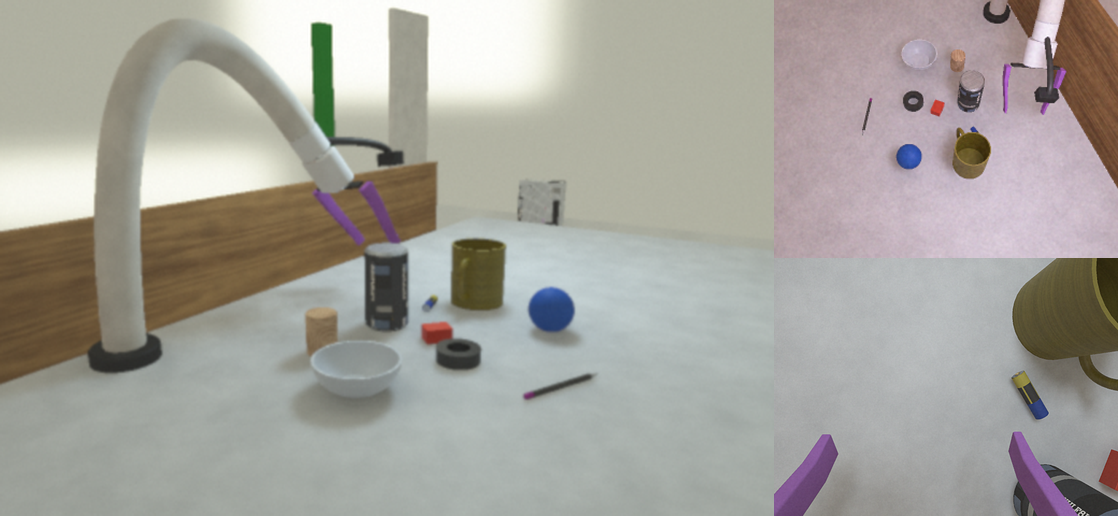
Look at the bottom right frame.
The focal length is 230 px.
Under 30 cm from the camera, the battery at pixel (1029, 395)? Write 1 for yes and 0 for no. -> 1
Tell me how far it is between the surface at (1079, 404) and the mug at pixel (1070, 313). A rough figure will do. -> 13 cm
Farther one, the mug at pixel (1070, 313) or the surface at (1079, 404)? -> The surface at (1079, 404)
